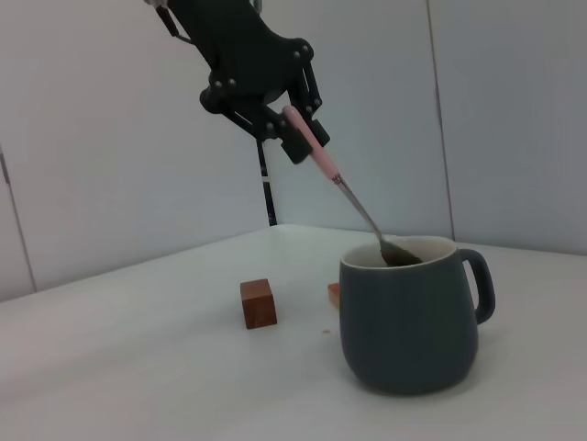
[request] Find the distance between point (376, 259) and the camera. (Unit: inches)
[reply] 16 inches from the camera.
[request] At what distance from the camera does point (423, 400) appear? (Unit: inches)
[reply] Close to 14 inches.
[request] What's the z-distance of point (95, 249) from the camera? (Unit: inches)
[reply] Depth: 34 inches.
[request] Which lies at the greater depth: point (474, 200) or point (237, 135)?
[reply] Point (237, 135), it's more distant.
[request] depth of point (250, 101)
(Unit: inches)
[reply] Roughly 16 inches.
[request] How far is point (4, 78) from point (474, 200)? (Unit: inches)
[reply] Roughly 26 inches.
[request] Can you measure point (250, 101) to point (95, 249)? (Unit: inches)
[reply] It's about 22 inches.
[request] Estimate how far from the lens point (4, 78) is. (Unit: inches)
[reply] That's 31 inches.
